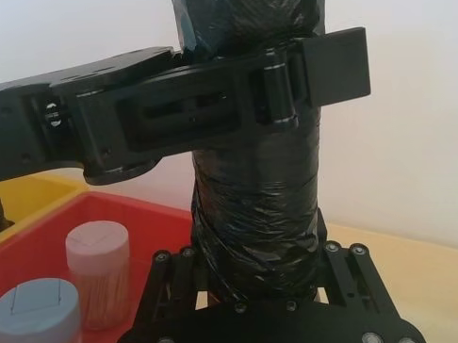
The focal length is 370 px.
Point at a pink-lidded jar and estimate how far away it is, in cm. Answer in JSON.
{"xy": [97, 248], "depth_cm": 29.3}
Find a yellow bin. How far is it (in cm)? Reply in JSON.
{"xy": [32, 196], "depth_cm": 43.0}
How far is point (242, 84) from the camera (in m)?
0.094
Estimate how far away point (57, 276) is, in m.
0.368
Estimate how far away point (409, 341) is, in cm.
10.1
